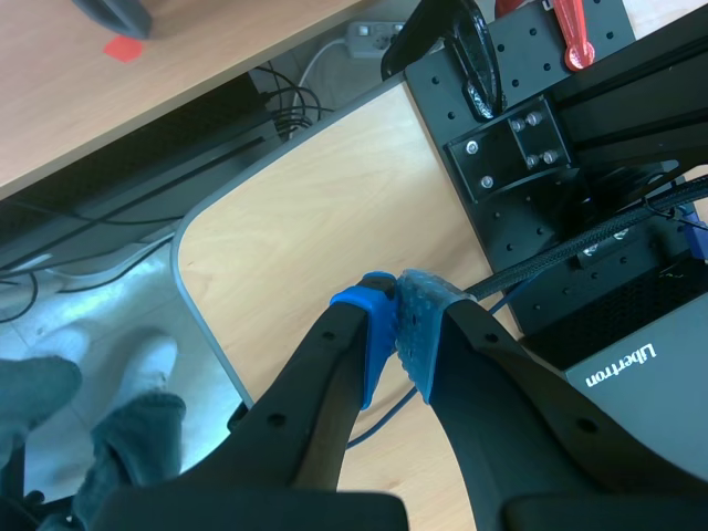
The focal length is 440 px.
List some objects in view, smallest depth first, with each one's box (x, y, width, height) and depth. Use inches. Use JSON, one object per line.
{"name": "black clamp", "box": [382, 0, 124, 122], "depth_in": 12.9}
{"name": "red paper piece", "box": [104, 35, 39, 28], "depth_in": 13.3}
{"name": "red clamp", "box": [494, 0, 101, 71], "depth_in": 13.7}
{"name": "black perforated metal plate", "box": [405, 0, 282, 335], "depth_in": 14.7}
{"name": "white power strip", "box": [345, 21, 59, 38], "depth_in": 38.2}

